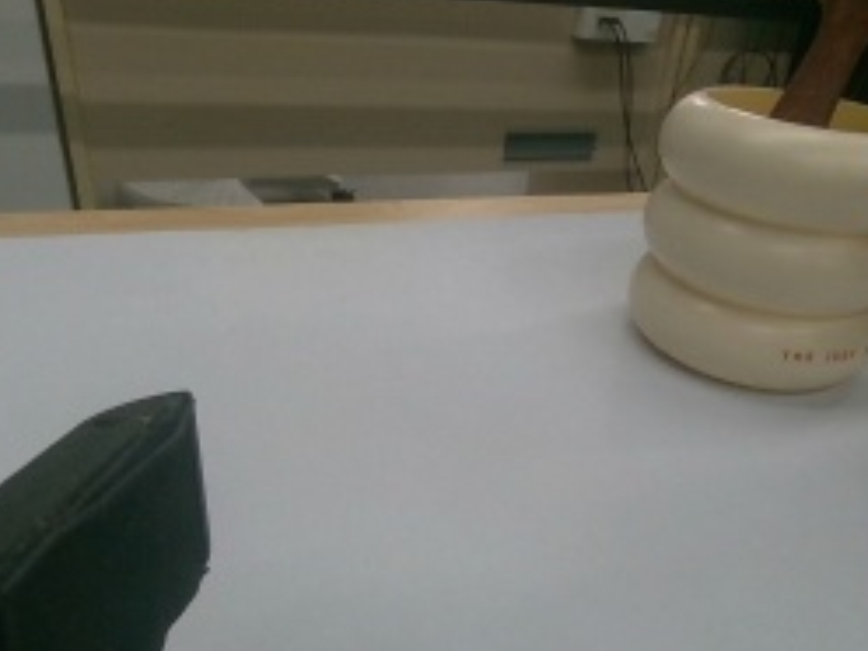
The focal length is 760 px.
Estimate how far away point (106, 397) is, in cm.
25.2
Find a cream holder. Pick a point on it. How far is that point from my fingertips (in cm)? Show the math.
Where the fingertips would meet: at (538, 425), depth ≈ 11.4 cm
Cream holder: at (789, 201), depth ≈ 25.6 cm
Forward = object depth − fingertip depth = 25.6 − 11.4 = 14.2 cm
Right of the fingertips ≈ 9.7 cm
Down from the fingertips ≈ -6.6 cm
Straight-line distance = √(forward² + right² + down²) = √(14.2² + 9.7² + (-6.6)²) = 18.4 cm
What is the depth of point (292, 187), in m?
1.449
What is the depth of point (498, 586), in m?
0.197
